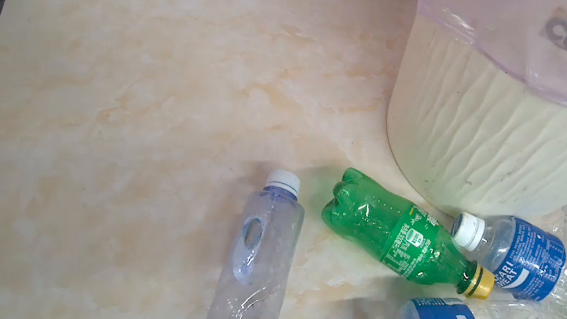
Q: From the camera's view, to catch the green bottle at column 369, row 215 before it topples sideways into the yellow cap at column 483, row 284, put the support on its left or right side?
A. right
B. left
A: A.
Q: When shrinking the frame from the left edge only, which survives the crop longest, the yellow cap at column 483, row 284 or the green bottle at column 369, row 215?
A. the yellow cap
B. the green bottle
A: A.
